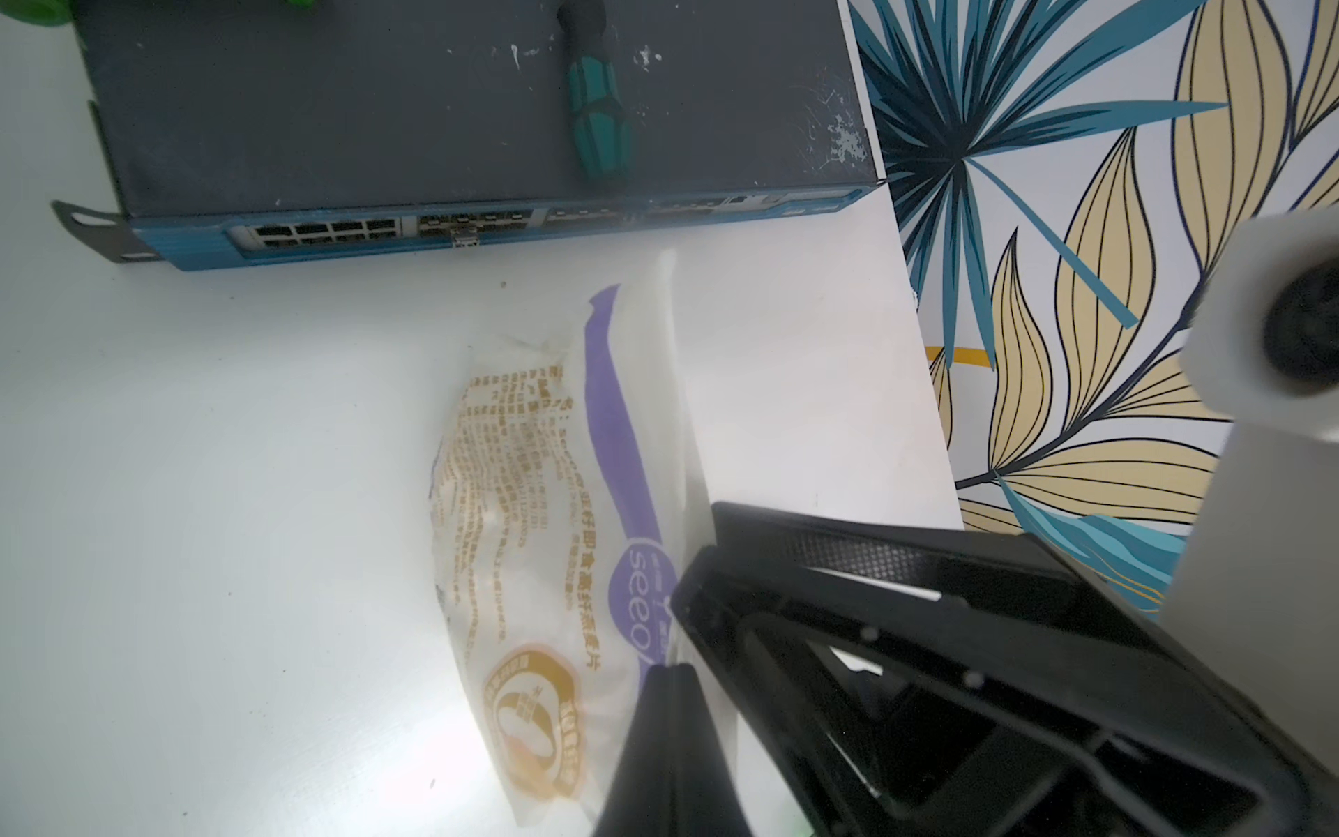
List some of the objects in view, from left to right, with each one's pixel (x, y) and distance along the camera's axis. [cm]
teal screwdriver: [600, 130], 23.9 cm
green object: [600, 130], 23.9 cm

